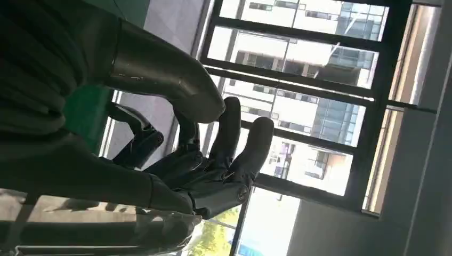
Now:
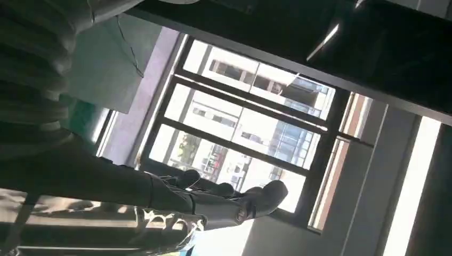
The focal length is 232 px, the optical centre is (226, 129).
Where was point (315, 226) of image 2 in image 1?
[371, 209]
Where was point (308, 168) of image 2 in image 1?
[355, 146]
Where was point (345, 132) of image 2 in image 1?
[397, 99]
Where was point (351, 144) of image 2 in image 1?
[406, 113]
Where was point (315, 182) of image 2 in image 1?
[366, 161]
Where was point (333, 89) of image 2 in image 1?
[377, 54]
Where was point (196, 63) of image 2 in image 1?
[220, 49]
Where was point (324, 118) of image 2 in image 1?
[369, 87]
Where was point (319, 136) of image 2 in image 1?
[365, 108]
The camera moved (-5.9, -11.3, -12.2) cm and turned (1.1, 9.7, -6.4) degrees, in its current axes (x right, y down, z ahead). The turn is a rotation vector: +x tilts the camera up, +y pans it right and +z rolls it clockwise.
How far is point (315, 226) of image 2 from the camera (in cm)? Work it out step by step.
Match in image 1: (371, 209)
Lens distortion: small
With the camera's turn undone = (371, 209) rotated by (-1.1, -9.7, 6.4) degrees = (313, 220)
Parallax in y = 220 − 226 = -6 px, too small to triangulate
Estimated depth ≈ 260.3 cm
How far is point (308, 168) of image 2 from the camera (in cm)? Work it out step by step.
Match in image 1: (355, 146)
Lens distortion: small
With the camera's turn undone = (355, 146) rotated by (-1.1, -9.7, 6.4) degrees = (305, 160)
Parallax in y = 160 − 168 = -8 px, too small to triangulate
Estimated depth ≈ 270.9 cm
